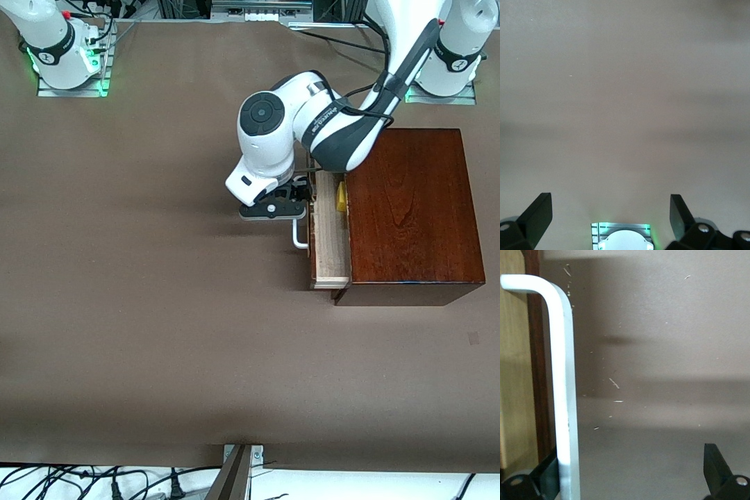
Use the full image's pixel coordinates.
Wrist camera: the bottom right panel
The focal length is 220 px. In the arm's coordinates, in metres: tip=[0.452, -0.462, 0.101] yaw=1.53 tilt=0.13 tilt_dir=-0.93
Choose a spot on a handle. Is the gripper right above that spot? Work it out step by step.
Handle: at (565, 390)
Going straight down, the gripper lands at: (653, 399)
Gap right in the picture ~ -0.030 m
Gap up in the picture ~ 0.056 m
Picture right, in the arm's axes = (cos(yaw), sin(yaw)) = (cos(1.53), sin(1.53)) = (0.041, 0.999)
Picture up, in the arm's axes = (-sin(yaw), cos(yaw)) = (-0.999, 0.041)
Move = gap right * picture right + gap up * picture up = -0.030 * (0.041, 0.999) + 0.056 * (-0.999, 0.041) = (-0.057, -0.028) m
New position = tip + move = (0.452, -0.462) + (-0.057, -0.028) = (0.395, -0.490) m
Distance to move = sqrt((-0.057)**2 + (-0.028)**2) = 0.064 m
Lined up (within 0.02 m)? 0.064 >= 0.02, so no
